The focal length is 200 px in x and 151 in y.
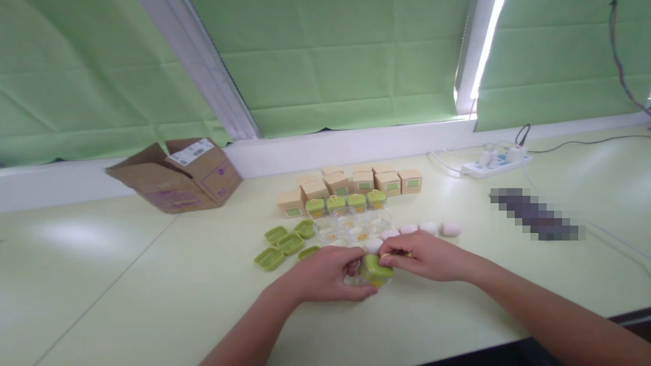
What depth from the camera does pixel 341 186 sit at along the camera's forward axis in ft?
1.749

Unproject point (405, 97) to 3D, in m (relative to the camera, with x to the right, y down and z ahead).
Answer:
(0.285, -0.407, 0.668)

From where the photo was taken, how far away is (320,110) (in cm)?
69.6

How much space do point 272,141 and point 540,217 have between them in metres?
0.754

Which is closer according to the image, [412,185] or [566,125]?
[412,185]

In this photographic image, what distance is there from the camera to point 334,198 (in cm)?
47.8

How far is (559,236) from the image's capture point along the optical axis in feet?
1.056

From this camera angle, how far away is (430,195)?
48.5 centimetres

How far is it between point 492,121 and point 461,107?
0.127 metres

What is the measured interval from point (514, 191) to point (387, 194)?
287 mm

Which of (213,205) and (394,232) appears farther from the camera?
(213,205)

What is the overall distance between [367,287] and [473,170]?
485 mm

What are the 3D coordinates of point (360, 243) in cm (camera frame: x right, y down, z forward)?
(7.0, 15.6, 39.7)

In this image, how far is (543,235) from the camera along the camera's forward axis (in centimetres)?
33.9

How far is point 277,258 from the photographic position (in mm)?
406

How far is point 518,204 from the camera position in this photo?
377 mm

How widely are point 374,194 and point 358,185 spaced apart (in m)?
0.065

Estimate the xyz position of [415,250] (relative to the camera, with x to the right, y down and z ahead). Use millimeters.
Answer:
(117, 118, 253)

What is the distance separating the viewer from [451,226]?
35.8 cm

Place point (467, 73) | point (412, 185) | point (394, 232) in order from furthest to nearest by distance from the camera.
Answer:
point (467, 73)
point (412, 185)
point (394, 232)

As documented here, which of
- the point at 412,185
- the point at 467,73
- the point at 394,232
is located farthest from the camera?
the point at 467,73

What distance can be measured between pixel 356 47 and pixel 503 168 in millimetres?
647

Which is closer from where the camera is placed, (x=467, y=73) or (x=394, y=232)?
(x=394, y=232)
